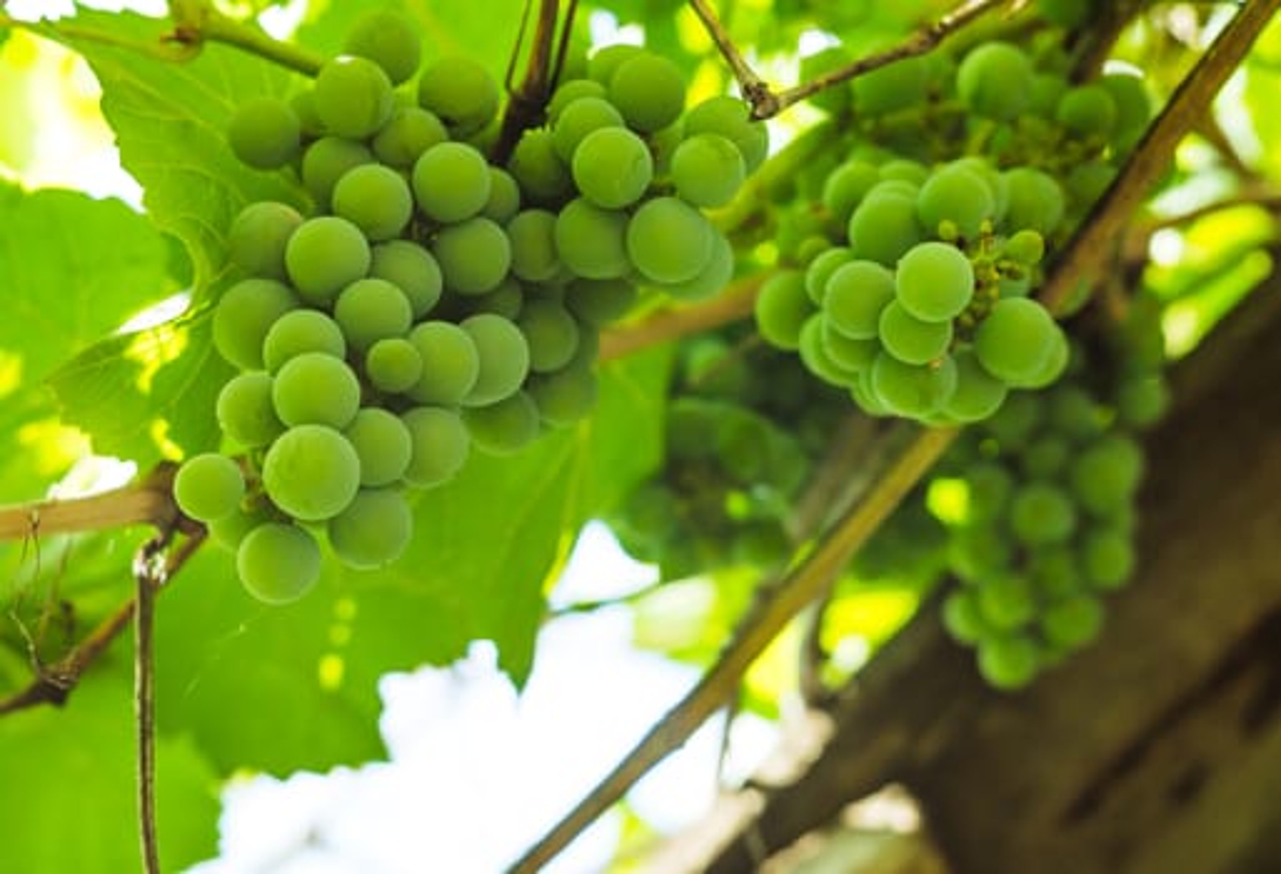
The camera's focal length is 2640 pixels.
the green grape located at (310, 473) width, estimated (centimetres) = 1.6
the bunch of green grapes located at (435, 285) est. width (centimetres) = 7.9
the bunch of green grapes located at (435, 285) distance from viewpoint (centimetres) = 46.1
